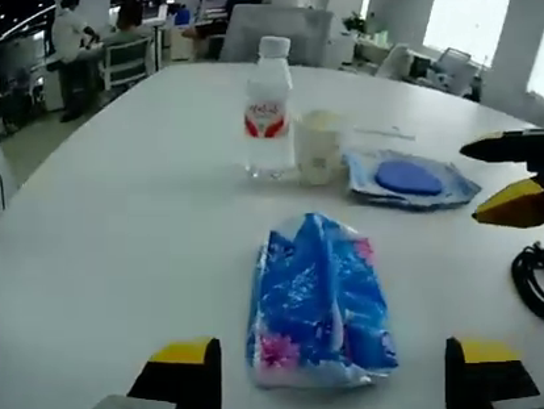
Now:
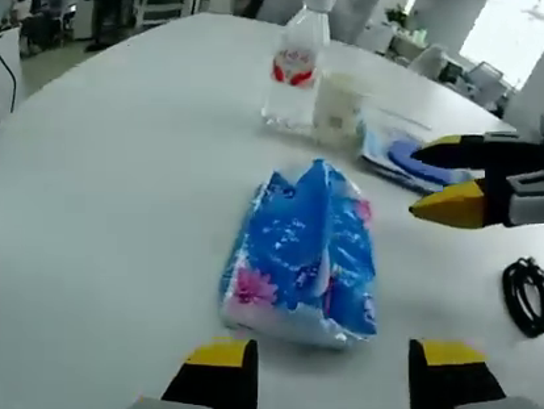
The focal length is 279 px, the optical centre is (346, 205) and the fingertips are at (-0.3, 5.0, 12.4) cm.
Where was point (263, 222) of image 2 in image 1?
[272, 285]
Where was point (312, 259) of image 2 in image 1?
[324, 316]
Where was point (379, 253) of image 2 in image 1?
[385, 286]
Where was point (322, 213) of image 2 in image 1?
[325, 265]
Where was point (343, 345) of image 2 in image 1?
[367, 384]
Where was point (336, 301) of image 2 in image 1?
[355, 346]
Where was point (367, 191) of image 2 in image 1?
[363, 228]
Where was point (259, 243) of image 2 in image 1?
[273, 307]
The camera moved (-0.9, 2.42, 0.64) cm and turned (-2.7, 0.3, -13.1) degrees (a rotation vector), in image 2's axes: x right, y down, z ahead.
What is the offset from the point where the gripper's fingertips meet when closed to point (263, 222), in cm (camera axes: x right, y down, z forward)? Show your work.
In image 1: (272, 285)
Lens distortion: too large to triangulate
Depth by eye ≈ 19.7 cm
Right of the camera ≈ -6.0 cm
Down from the camera ≈ 1.3 cm
Offset = (right, down, depth) − fingertips = (-6.0, 1.3, 19.7) − (-0.3, 5.0, 12.4) = (-5.7, -3.7, 7.3) cm
Between the fingers? no
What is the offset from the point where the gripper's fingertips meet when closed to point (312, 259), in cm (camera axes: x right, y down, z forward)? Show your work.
In image 1: (324, 316)
Lens distortion: too large to triangulate
Depth by eye ≈ 16.9 cm
Right of the camera = (x − centre x) × depth / focal length = (312 − 346) × 16.9 / 279 = -2.1 cm
Down from the camera = (y − centre y) × depth / focal length = (259 − 205) × 16.9 / 279 = 3.3 cm
Offset = (right, down, depth) − fingertips = (-2.1, 3.3, 16.9) − (-0.3, 5.0, 12.4) = (-1.8, -1.7, 4.5) cm
Between the fingers? no
